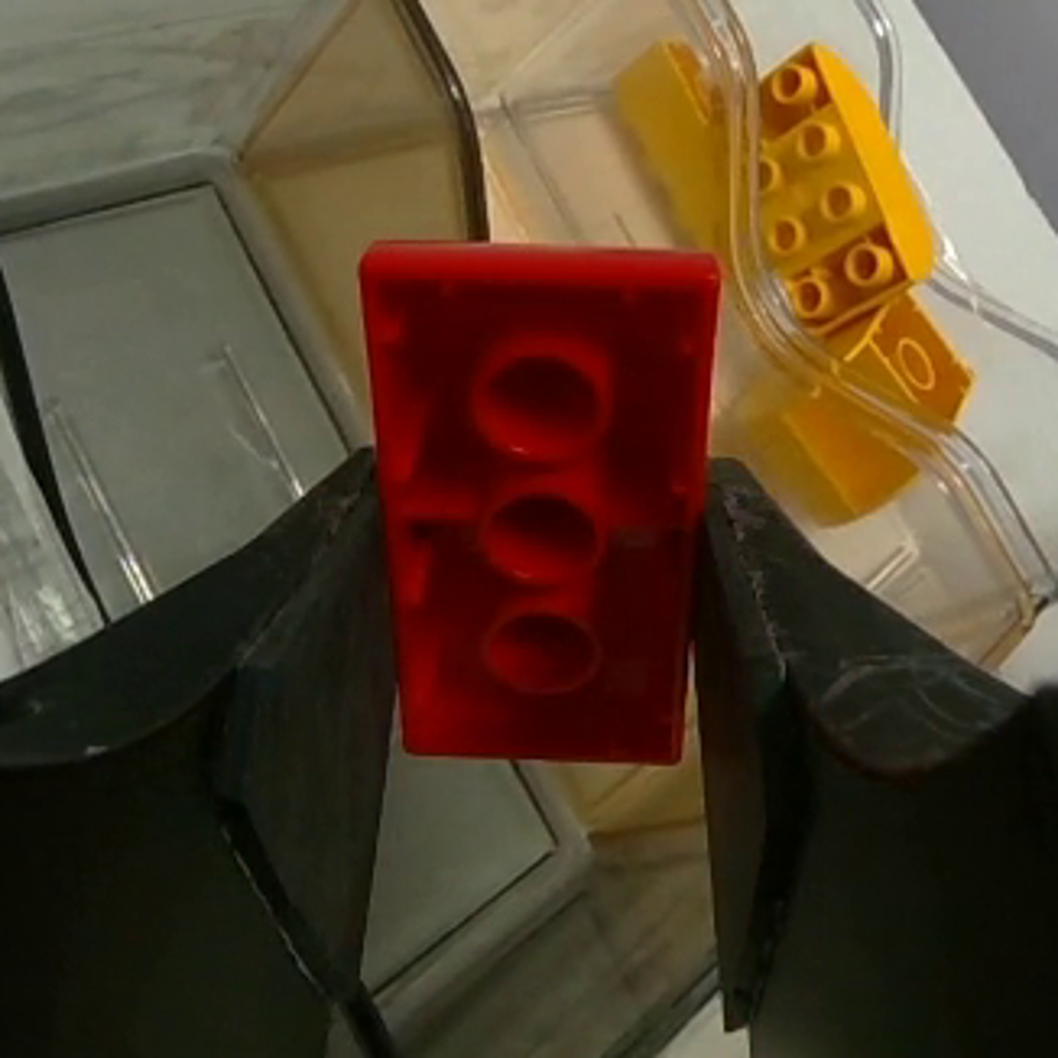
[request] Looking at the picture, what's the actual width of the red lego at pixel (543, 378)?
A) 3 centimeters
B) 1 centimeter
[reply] A
